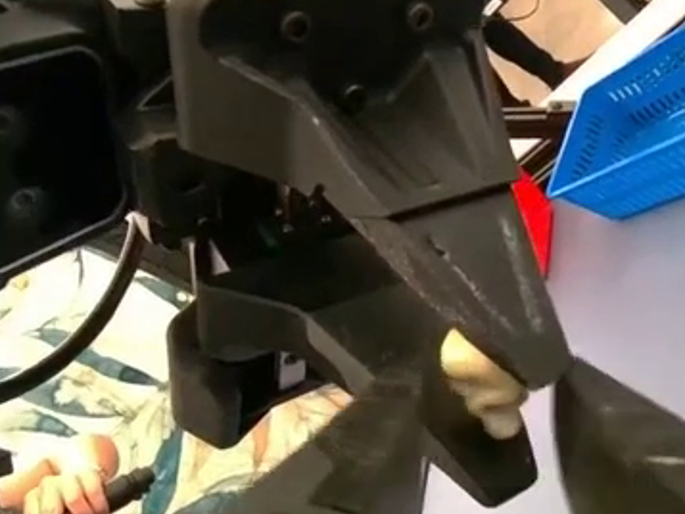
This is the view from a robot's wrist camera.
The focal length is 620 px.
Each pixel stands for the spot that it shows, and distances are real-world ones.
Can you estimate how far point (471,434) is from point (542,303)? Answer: About 3.0 centimeters
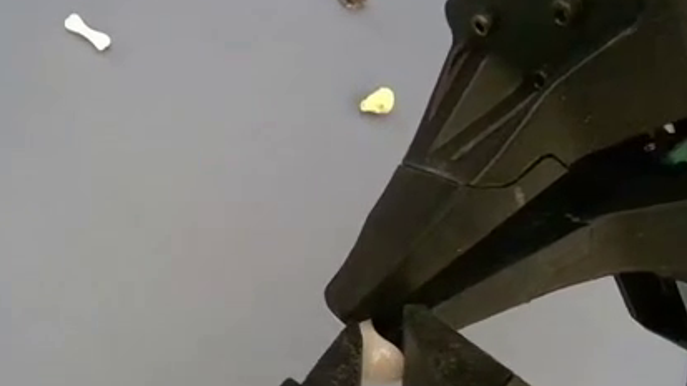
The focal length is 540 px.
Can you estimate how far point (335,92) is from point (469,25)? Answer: About 22.7 centimeters
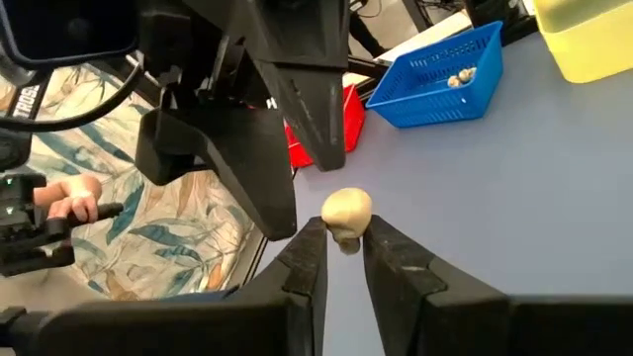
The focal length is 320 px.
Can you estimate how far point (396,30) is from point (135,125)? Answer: About 172.6 centimeters
